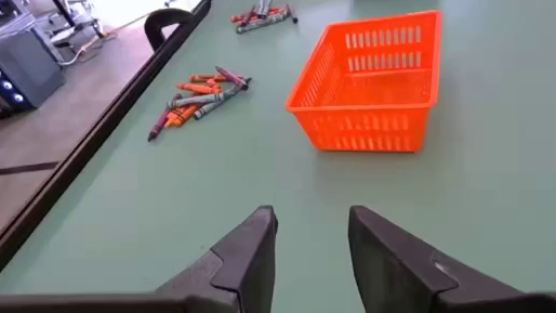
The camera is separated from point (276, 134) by 364 millimeters.
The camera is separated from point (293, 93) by 303 millimeters.
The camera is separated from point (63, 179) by 415 millimeters.
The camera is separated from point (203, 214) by 310 millimeters.
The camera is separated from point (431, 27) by 336 millimeters.
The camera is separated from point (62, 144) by 2194 millimeters.
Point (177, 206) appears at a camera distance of 330 millimeters.
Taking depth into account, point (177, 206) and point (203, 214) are 35 millimeters apart.
